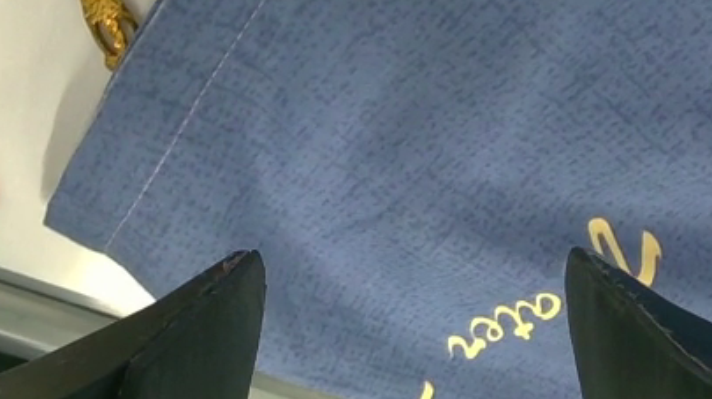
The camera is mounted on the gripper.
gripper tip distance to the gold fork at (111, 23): 0.096 meters
